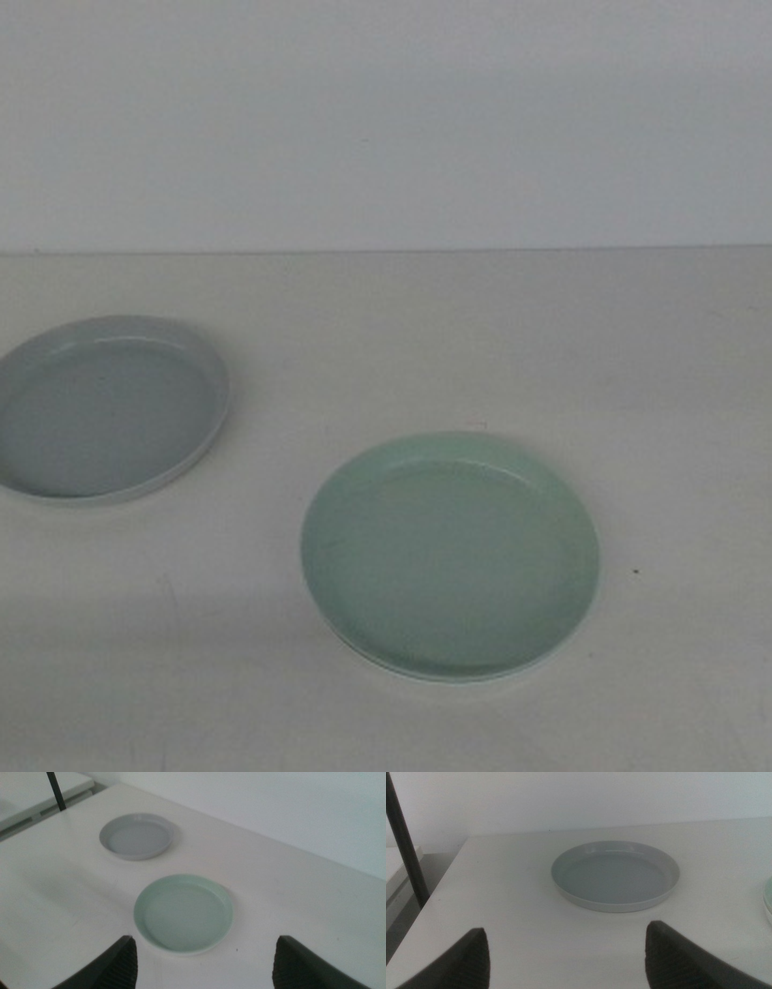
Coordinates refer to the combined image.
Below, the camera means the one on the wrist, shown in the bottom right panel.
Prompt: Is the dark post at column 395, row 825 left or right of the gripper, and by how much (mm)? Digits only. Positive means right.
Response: -216

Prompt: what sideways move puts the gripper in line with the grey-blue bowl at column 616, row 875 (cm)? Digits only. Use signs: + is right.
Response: +8.5

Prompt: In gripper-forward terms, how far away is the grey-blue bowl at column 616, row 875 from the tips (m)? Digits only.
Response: 0.325

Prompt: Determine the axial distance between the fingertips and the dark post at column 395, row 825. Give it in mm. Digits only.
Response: 292

